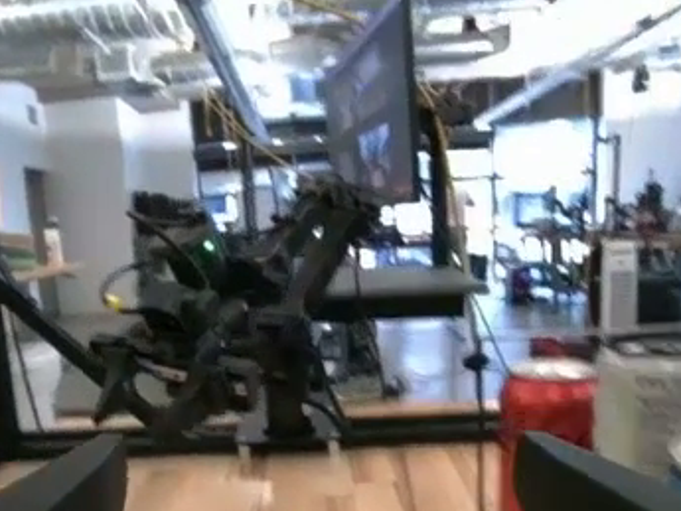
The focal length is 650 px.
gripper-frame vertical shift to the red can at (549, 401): 11.6 centimetres down
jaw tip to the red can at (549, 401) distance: 33.4 centimetres
